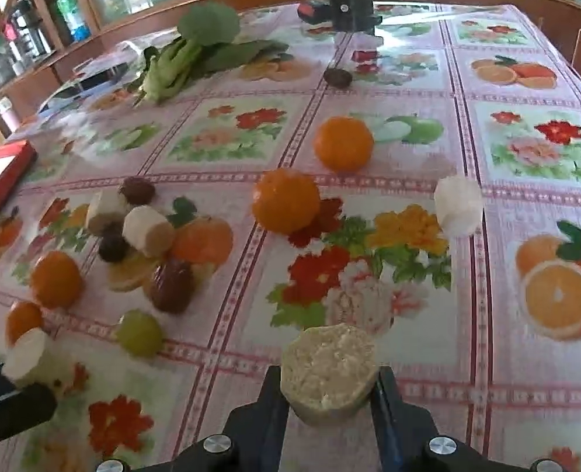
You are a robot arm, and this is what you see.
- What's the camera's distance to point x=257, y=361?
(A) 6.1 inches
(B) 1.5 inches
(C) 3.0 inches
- A
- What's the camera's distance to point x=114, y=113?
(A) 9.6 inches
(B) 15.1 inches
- B
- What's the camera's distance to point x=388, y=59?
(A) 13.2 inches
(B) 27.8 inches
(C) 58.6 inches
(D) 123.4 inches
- A
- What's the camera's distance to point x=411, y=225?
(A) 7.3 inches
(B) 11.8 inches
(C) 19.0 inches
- A
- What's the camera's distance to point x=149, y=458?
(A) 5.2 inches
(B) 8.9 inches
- A
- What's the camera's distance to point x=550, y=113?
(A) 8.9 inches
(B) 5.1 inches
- A
